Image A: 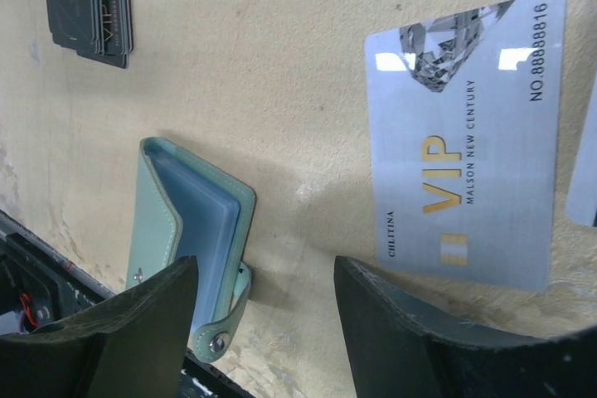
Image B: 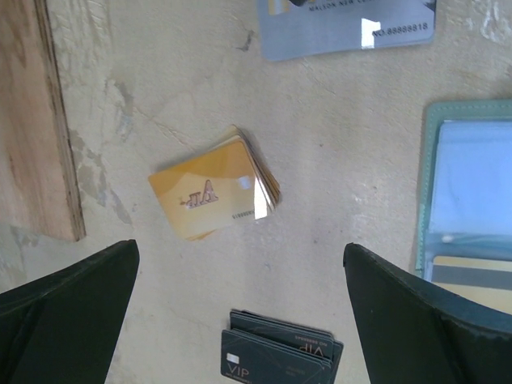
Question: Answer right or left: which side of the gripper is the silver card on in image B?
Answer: right

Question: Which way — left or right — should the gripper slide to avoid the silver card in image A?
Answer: left

